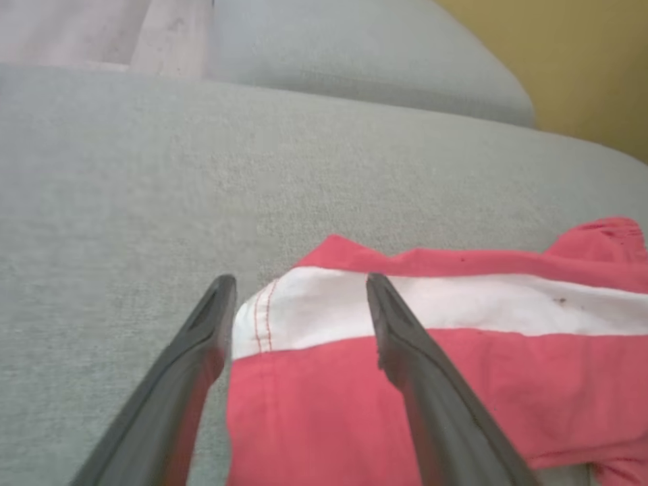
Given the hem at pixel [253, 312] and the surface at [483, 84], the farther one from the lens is the surface at [483, 84].
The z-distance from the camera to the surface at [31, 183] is 17 cm.
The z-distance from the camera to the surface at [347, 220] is 22 cm.
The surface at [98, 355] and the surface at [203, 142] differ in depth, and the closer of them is the surface at [98, 355].
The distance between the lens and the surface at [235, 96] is 30 cm.
